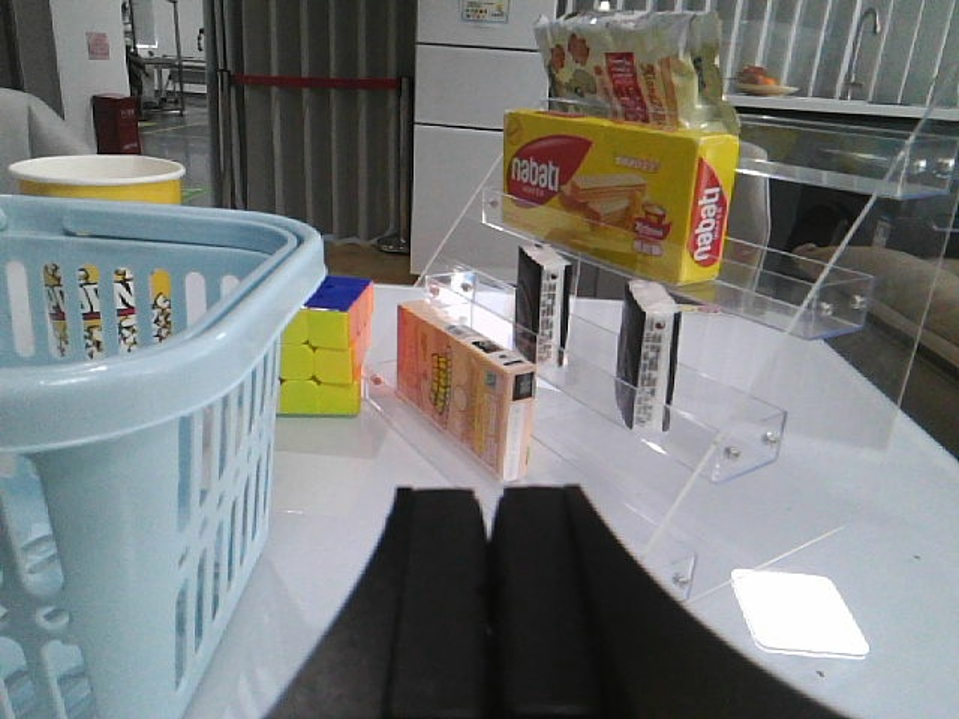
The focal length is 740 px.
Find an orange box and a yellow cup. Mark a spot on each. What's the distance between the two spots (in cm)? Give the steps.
Orange box: at (634, 195), depth ≈ 47.6 cm
Yellow cup: at (41, 176), depth ≈ 54.0 cm
Offset in the image plane ≈ 41.8 cm
Depth offset = 54.0 - 47.6 = 6.4 cm
Distance = √(offset in the image plane² + depth offset²) = √(41.8² + 6.4²) = 42.3 cm
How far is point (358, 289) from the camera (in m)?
0.596
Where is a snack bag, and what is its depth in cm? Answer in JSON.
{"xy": [631, 66], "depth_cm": 50.3}
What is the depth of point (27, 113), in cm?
158.6
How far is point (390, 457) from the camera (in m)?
0.532
